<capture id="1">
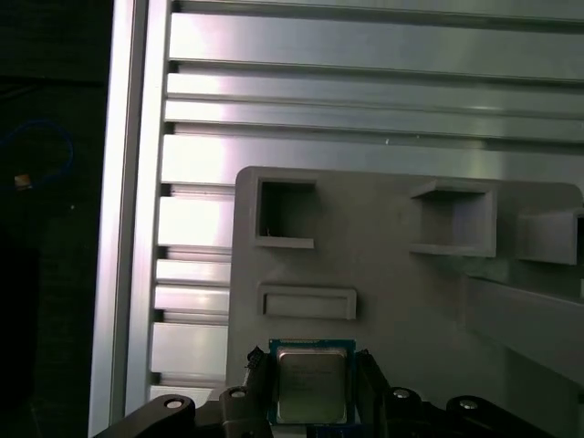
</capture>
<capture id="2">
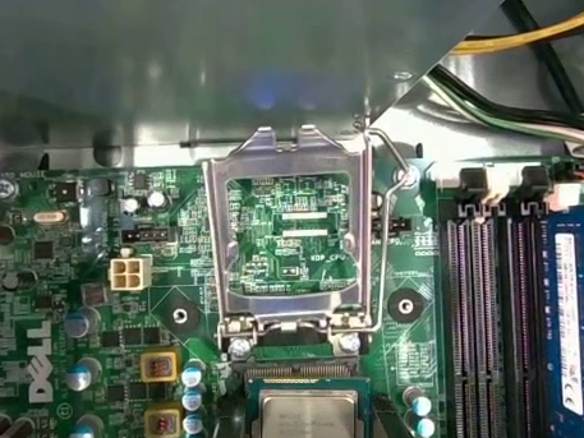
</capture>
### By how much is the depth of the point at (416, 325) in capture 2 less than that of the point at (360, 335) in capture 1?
0.048 m.

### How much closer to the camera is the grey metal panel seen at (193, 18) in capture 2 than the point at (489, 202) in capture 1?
0.113 m.

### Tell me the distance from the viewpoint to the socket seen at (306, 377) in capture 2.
0.153 m.

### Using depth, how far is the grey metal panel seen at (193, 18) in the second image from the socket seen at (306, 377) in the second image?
0.113 m.

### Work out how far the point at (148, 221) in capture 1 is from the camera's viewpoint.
0.228 m.

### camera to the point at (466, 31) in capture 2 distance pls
0.081 m.

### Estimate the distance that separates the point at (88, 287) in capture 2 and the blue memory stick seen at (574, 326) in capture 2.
0.149 m.

